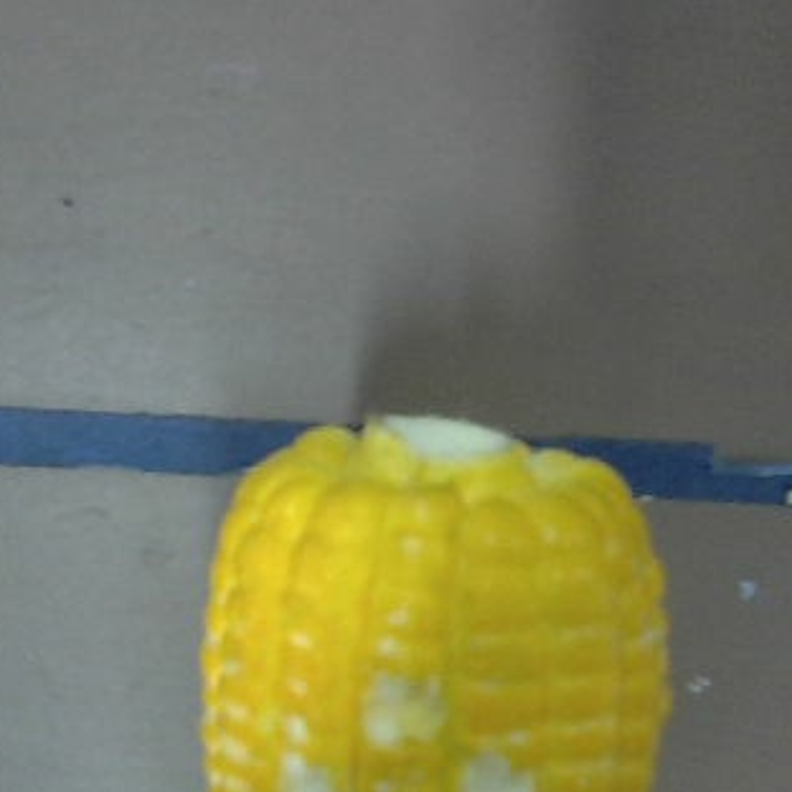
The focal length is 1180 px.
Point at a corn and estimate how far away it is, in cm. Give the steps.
Position in the image: (435, 661)
Endpoints: (206, 753), (656, 753)
Size in pixels = 656 - 206 = 450 px
Physical size: about 5.3 cm
Depth = focal length * physical size / size in pixels = 1180 * 5.3 / 450 = 13.9 cm
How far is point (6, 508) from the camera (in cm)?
21.5
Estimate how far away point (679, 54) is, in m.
0.19
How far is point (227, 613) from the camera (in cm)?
14.1
